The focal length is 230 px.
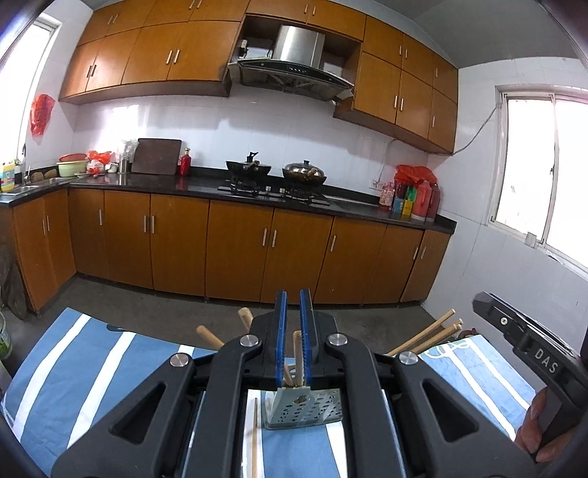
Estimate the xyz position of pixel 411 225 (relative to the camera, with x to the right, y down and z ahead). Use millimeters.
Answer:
(886, -102, 1534)

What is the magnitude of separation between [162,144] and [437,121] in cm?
231.6

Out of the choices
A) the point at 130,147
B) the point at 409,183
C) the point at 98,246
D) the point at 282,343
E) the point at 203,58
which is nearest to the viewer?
the point at 282,343

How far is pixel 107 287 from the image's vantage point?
1.23 meters

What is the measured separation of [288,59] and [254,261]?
1.42 meters

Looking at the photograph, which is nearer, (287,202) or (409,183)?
(287,202)

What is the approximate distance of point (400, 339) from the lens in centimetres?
139.9

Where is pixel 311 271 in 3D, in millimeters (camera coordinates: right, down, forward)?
(123, 217, 1500)

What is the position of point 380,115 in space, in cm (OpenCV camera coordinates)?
(64.9, -91.6, 141.4)

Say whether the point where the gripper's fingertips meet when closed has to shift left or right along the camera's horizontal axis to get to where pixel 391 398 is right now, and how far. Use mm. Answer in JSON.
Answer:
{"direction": "right", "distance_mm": 34}

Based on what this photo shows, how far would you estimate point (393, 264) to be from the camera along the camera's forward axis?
63.64 inches

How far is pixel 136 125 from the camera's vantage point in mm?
1407

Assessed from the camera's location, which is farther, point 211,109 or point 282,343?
point 211,109

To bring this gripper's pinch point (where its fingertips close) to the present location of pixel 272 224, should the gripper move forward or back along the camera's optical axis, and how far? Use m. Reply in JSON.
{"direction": "forward", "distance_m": 1.208}

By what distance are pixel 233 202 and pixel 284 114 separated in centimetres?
92.3

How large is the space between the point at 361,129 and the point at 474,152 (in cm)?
106.2

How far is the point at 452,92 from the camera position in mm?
1414

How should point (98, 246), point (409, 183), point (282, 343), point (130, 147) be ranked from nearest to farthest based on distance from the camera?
1. point (282, 343)
2. point (98, 246)
3. point (130, 147)
4. point (409, 183)

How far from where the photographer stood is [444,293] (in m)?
1.65

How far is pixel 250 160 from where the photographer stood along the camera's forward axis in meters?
1.39

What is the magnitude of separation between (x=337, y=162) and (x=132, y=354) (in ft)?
6.22

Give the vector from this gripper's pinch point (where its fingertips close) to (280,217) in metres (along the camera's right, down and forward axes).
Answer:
(-0.072, -0.161, 1.204)

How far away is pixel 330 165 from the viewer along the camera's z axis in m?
1.84

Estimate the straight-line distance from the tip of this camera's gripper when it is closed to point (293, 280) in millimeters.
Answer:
1390

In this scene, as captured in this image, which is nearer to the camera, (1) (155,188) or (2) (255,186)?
(1) (155,188)

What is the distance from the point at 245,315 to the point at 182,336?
124.2 centimetres

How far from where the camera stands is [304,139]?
1737mm
